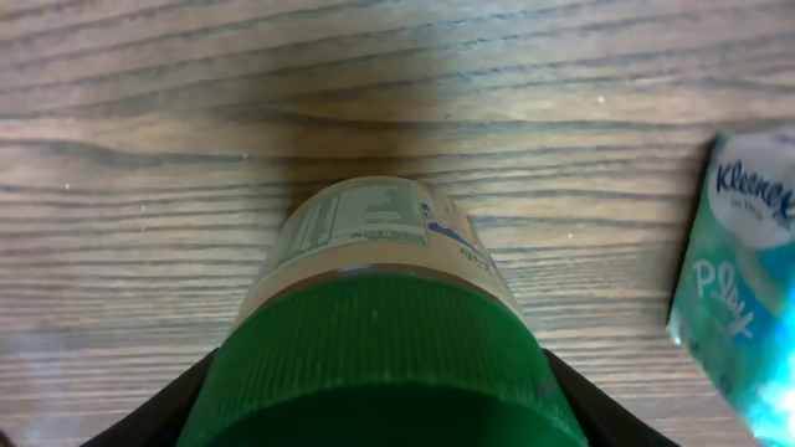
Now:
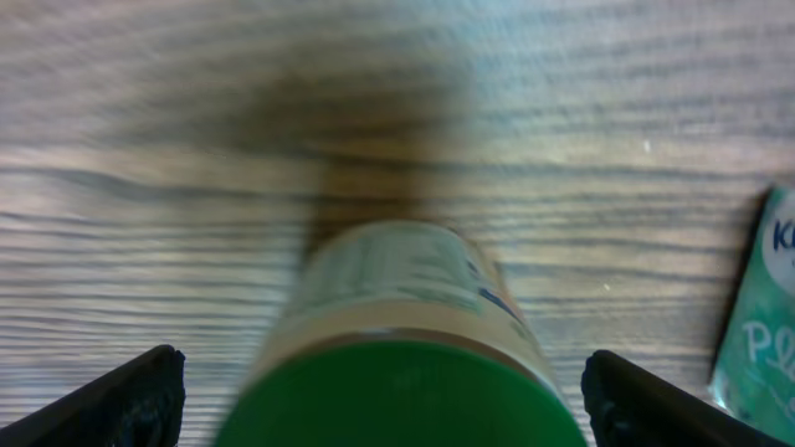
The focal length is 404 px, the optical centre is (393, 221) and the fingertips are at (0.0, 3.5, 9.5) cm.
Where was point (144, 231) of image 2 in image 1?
[131, 198]
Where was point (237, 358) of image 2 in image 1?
[226, 316]
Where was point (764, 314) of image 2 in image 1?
[710, 252]
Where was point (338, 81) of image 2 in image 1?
[307, 46]
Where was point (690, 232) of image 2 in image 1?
[644, 181]
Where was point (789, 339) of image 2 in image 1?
[729, 272]
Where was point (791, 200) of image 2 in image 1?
[733, 144]
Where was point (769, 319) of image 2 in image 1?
[713, 256]
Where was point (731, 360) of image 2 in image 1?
[683, 299]
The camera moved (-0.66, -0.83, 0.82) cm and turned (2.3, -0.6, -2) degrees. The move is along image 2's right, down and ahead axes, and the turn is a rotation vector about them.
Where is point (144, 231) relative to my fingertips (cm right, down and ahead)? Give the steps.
Same point in image 1: (131, 198)
Lens distortion: small
Without the rotation = (131, 198) rotated by (-2.3, 0.6, 2) degrees = (138, 205)
Parallax in y = 205 - 231 = -26 px
Pixels from centre = 205 - 221 = -16 px
Depth = (focal length * move down - pixels from centre * move ahead) / parallax = (404 * (-0.83) - (-16) * 0.82) / (-26) = (-335.32 - (-13.12)) / (-26) = -322.2 / (-26) = 12.4 cm
Right of the camera = (x - centre x) * depth / focal length = (144 - 393) * 12.4 / 404 = -7.6 cm
Down from the camera = (y - centre y) * depth / focal length = (231 - 221) * 12.4 / 404 = 0.3 cm
Offset = (right, down, depth) - fingertips = (-7.6, 0.3, 12.4) - (0.0, 3.5, 9.5) = (-7.6, -3.2, 2.9) cm
Would the fingertips close on that exact spot? no
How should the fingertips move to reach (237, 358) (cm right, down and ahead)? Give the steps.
Same point in image 1: (226, 316)
Lens distortion: small
Without the rotation = (226, 316) rotated by (-2.3, 0.6, 2) degrees = (226, 327)
Parallax in y = 327 - 358 = -31 px
Pixels from centre = 327 - 221 = 106 px
Depth = (focal length * move down - pixels from centre * move ahead) / parallax = (404 * (-0.83) - 106 * 0.82) / (-31) = (-335.32 - 86.92) / (-31) = -422.24 / (-31) = 13.6 cm
Right of the camera = (x - centre x) * depth / focal length = (237 - 393) * 13.6 / 404 = -5.3 cm
Down from the camera = (y - centre y) * depth / focal length = (358 - 221) * 13.6 / 404 = 4.6 cm
Offset = (right, down, depth) - fingertips = (-5.3, 4.6, 13.6) - (0.0, 3.5, 9.5) = (-5.3, 1.1, 4.1) cm
Would the fingertips close on that exact spot? no
